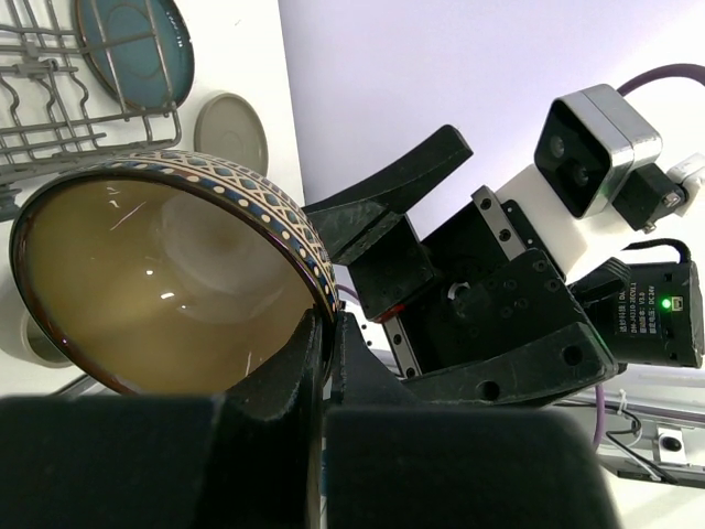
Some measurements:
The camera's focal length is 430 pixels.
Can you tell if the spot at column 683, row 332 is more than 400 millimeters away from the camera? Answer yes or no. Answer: No.
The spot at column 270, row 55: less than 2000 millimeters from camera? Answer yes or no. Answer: Yes.
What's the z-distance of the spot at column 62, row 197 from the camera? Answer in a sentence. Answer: Seen from the camera, the spot at column 62, row 197 lies at a depth of 134 millimeters.
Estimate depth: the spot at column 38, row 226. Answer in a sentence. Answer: From the viewpoint of this photo, the spot at column 38, row 226 is 137 millimeters away.
